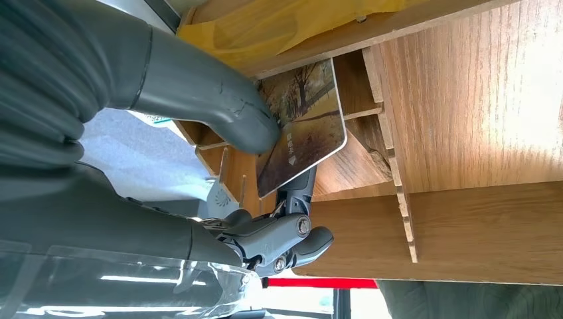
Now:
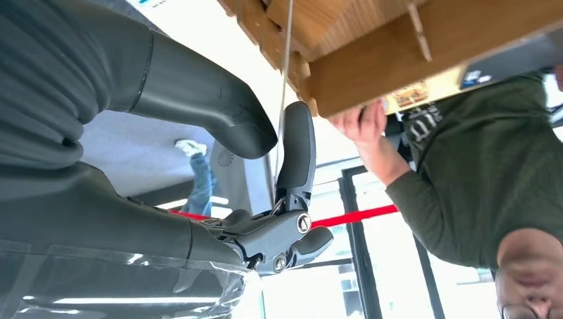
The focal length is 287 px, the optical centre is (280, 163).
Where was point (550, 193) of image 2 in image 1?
out of view
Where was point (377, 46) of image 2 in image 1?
[369, 217]
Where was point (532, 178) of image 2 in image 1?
[527, 305]
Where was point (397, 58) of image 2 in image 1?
[385, 240]
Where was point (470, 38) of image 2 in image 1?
[460, 253]
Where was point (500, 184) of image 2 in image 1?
[493, 302]
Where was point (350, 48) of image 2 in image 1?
[343, 206]
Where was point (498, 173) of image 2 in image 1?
[491, 290]
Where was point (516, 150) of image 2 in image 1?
hidden
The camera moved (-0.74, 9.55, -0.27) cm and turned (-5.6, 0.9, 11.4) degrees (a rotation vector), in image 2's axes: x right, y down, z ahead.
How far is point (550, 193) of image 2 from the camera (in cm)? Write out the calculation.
Match in image 1: out of view, so can't triangulate
Depth by eye ≈ 59.1 cm
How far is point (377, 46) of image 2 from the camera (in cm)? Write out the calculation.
Match in image 1: (369, 217)
Lens distortion: small
Without the rotation = (369, 217) rotated by (5.6, -0.9, -11.4) degrees = (369, 171)
Shift in y = 171 − 46 = 125 px
Pixels from centre = 171 − 163 = 8 px
Depth = (focal length × move down − pixels from centre × move ahead) ÷ shift = (287 × 9.55 − 8 × (-0.27)) ÷ 125 = (2740.85 − (-2.16)) ÷ 125 = 2743.01 ÷ 125 = 21.9 cm
